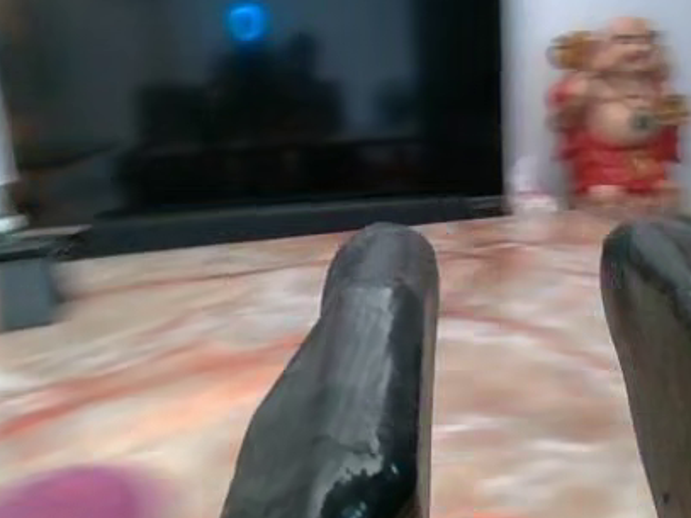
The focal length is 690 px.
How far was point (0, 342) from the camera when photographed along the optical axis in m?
0.640

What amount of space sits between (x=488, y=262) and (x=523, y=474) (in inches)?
16.12

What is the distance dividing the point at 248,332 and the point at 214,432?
0.539ft

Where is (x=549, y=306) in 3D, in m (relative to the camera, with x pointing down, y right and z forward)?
(0.041, 0.179, 0.590)

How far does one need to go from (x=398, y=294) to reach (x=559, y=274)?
64.5 centimetres

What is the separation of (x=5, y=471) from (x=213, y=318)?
0.794ft

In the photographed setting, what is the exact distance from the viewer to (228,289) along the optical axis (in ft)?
2.426

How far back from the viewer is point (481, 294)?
64.2cm

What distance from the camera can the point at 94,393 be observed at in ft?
1.679

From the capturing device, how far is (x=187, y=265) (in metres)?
0.846

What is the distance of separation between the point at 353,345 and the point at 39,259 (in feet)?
2.267

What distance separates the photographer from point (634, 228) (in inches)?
3.51

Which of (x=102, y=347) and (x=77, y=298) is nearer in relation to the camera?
(x=102, y=347)

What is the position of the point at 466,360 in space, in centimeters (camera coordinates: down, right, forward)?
(7.5, 8.9, 50.0)

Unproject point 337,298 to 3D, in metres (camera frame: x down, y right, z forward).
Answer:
(0.004, -0.001, 0.078)

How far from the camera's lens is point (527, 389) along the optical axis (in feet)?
1.473

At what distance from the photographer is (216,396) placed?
19.18 inches

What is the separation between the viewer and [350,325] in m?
0.070

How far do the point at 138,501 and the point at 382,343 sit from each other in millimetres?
212
